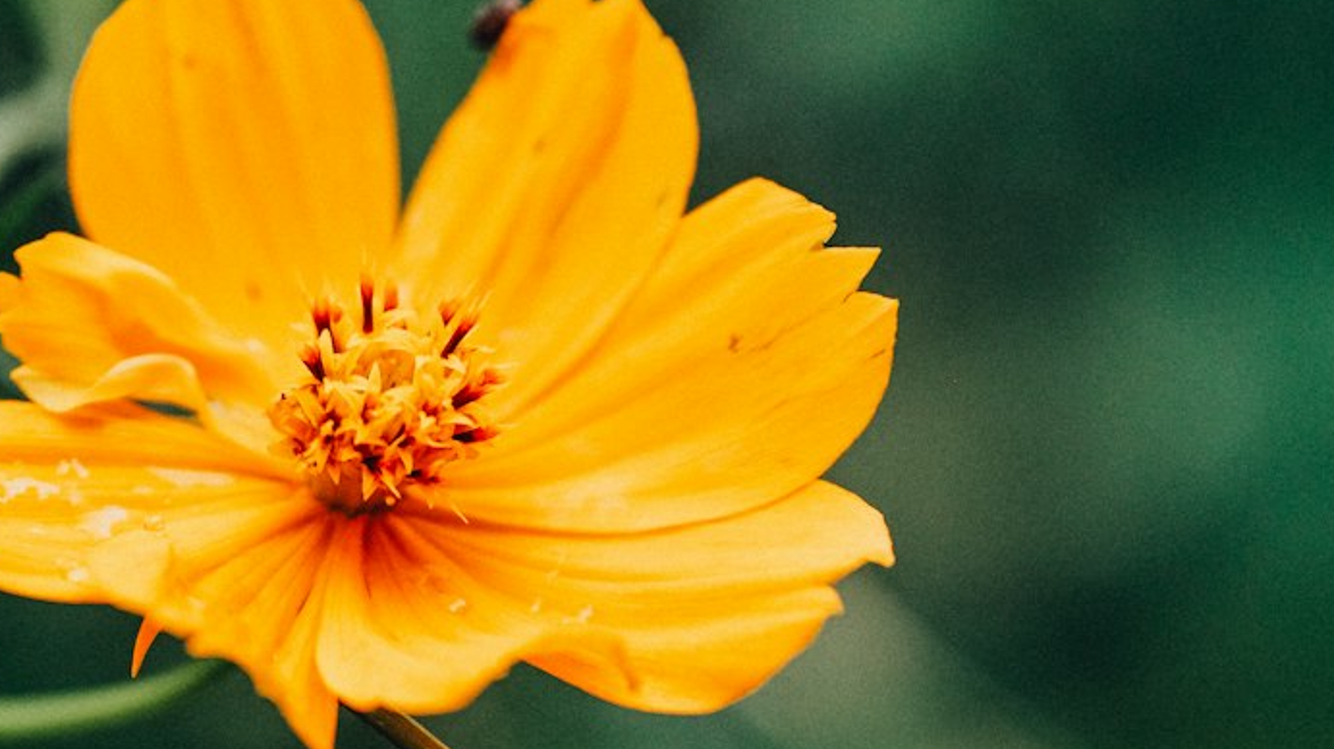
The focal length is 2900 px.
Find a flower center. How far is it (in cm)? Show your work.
Location: (383, 396)
Endpoints: (317, 493), (448, 304)
Size in pixels = √((448 − 317)² + (493 − 304)²) = 230 px
True size ≈ 1.3 cm
Distance from the camera = focal length × true size ÷ size in pixels = 2900 × 1.3 ÷ 230 = 16.4 cm
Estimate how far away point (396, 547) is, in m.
0.163
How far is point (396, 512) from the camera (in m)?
0.165
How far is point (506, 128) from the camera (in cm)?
16.0
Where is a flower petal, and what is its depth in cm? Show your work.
Location: (591, 603)
Endpoints: (325, 632), (887, 562)
Size in pixels = √((887 − 325)² + (632 − 562)²) = 566 px
True size ≈ 2.8 cm
Distance from the camera = focal length × true size ÷ size in pixels = 2900 × 2.8 ÷ 566 = 14.3 cm
